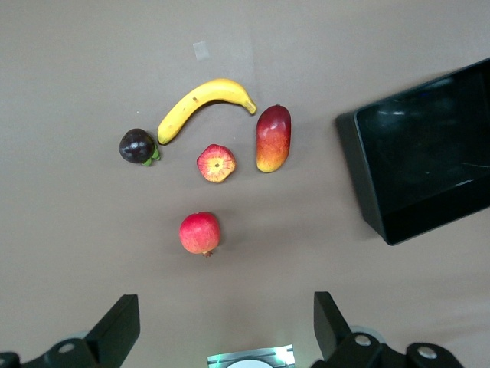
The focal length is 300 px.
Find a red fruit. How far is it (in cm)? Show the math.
Location: (200, 231)
Edge pixels: (195, 253), (204, 212)
Size in pixels = sqrt((204 - 195)**2 + (253 - 212)**2) = 42 px
True size ~ 7.8 cm
Distance from the camera = focal length * true size / size in pixels = 300 * 7.8 / 42 = 55.7 cm
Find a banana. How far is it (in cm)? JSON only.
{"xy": [225, 90], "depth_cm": 51.6}
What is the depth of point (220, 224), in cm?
60.7
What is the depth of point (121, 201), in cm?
59.0
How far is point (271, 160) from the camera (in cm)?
53.6
